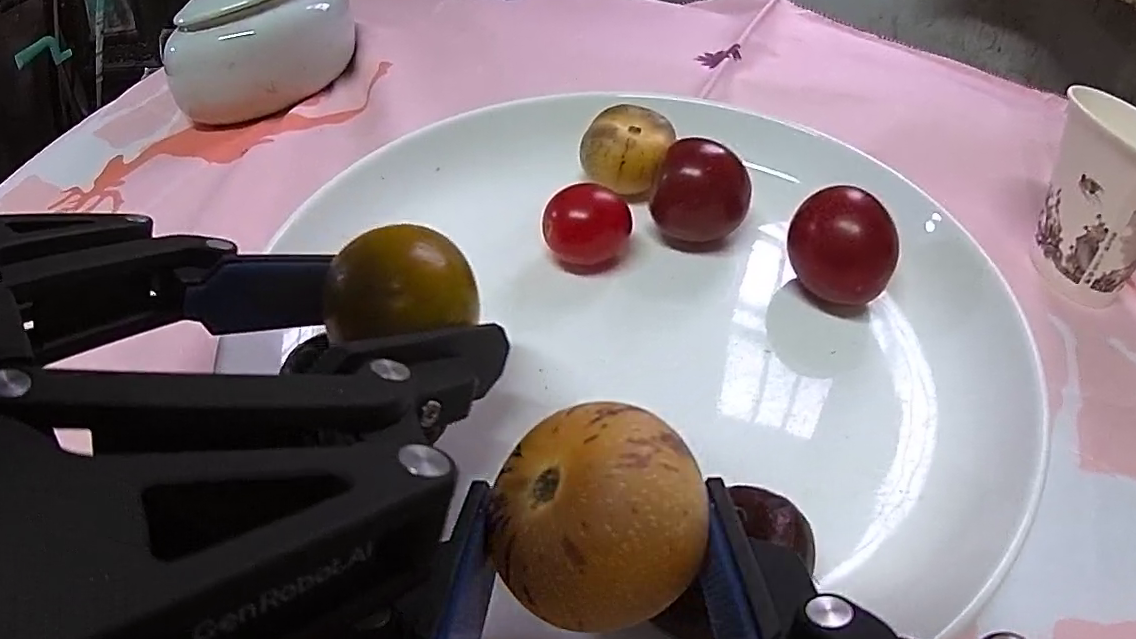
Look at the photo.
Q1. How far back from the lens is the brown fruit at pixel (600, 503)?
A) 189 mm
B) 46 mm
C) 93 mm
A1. C)

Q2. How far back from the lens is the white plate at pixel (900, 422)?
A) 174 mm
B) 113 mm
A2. A)

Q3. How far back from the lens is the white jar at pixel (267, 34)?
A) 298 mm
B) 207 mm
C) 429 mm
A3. A)

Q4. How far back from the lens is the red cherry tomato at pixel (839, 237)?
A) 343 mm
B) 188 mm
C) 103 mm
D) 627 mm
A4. B)

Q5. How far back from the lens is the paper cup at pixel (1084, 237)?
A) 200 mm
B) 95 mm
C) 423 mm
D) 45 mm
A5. A)

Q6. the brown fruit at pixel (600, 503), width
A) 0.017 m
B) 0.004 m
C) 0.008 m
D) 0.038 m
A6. D)

